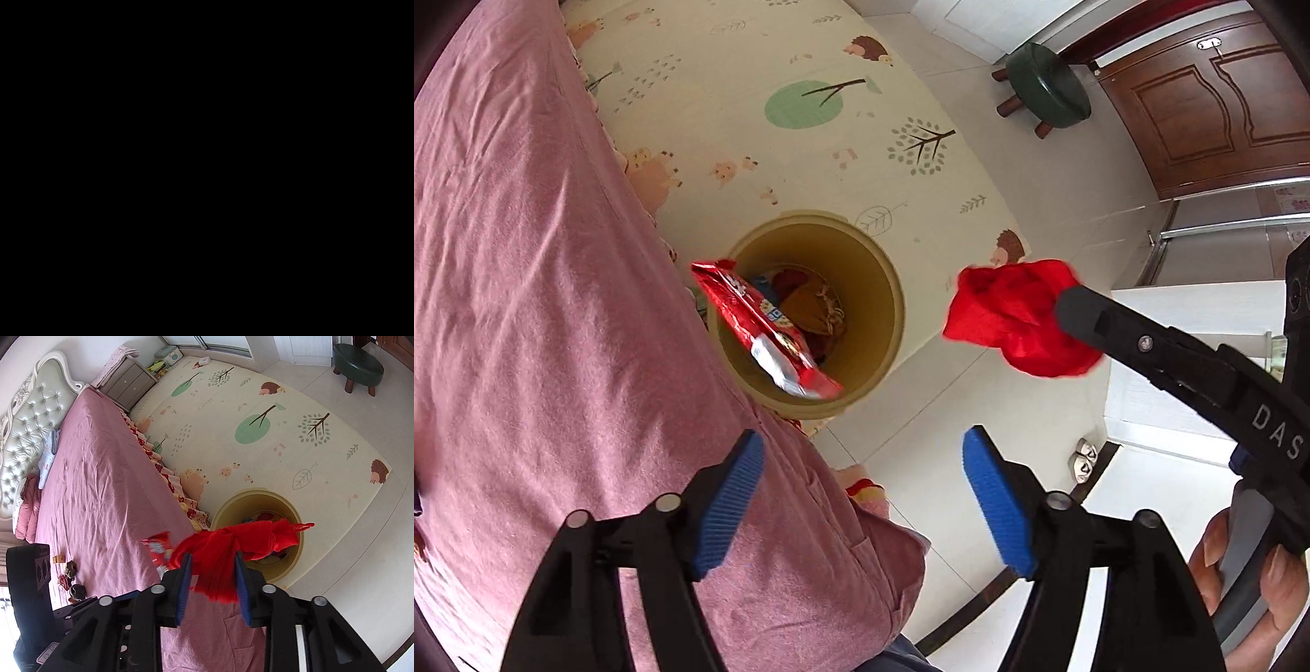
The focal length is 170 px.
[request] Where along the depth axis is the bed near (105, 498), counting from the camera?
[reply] about 420 millimeters
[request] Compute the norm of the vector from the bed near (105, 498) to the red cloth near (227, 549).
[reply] about 423 millimeters
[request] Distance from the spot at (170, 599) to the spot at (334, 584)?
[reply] about 784 millimeters
